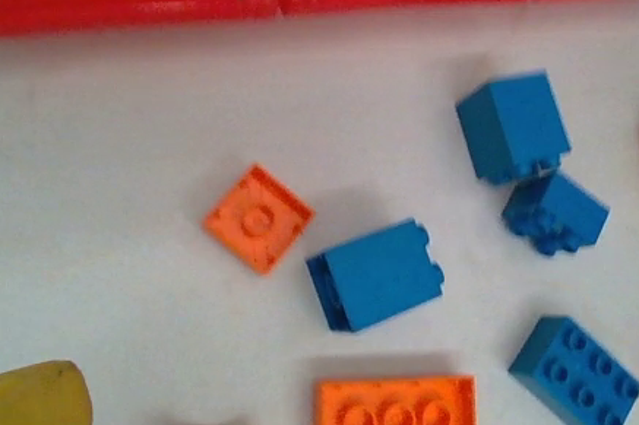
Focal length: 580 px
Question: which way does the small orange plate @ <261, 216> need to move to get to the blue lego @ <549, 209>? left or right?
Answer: Right

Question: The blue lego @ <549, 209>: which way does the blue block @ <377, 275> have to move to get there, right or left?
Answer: Right

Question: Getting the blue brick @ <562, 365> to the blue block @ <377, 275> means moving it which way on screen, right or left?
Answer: Left

